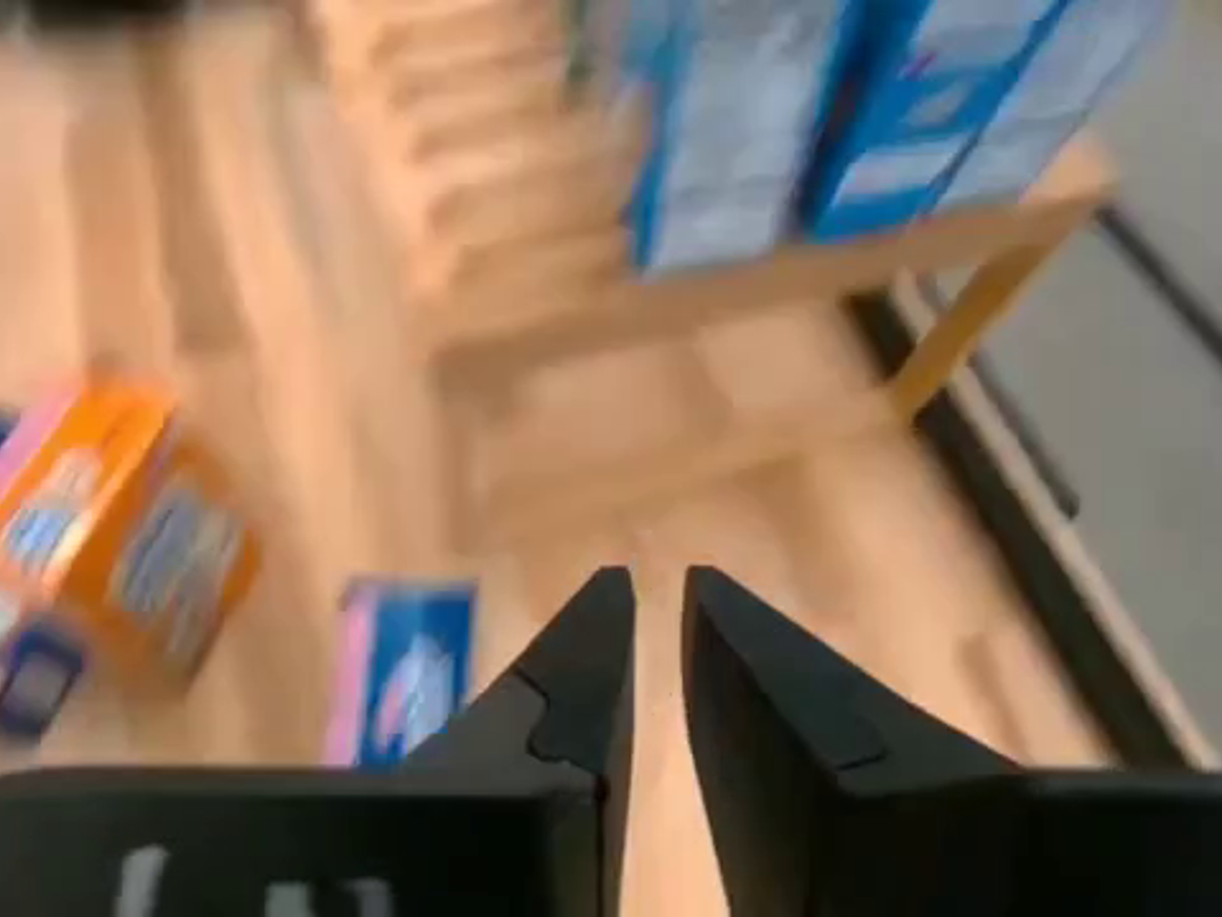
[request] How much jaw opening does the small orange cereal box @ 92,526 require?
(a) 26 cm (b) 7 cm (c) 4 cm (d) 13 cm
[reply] b
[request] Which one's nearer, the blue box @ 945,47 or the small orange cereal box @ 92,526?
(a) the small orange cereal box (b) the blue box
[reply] b
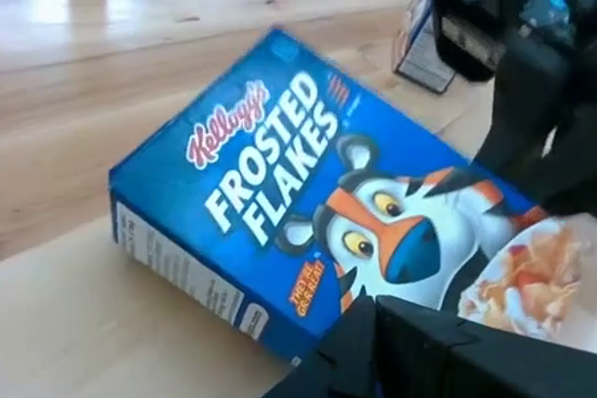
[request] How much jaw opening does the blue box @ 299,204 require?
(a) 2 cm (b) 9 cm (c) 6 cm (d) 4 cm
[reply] b
